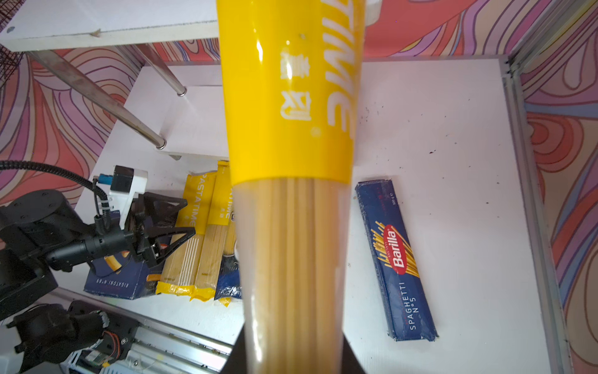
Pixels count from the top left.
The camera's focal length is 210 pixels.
hey which is further back, the point at (472, 98) or the point at (169, 249) Answer: The more distant is the point at (472, 98).
hey which is further back, the point at (418, 29) or the point at (412, 248) Answer: The more distant is the point at (418, 29).
hey which is further back, the point at (85, 273) or the point at (460, 237) Answer: The more distant is the point at (85, 273).
Please tell me the depth of the point at (104, 351) as seen from the camera. Give it in mm. Answer: Depth: 460 mm.
Length of the straight line joining the point at (85, 273) and the point at (169, 249), in mm? Answer: Straight line: 377 mm.
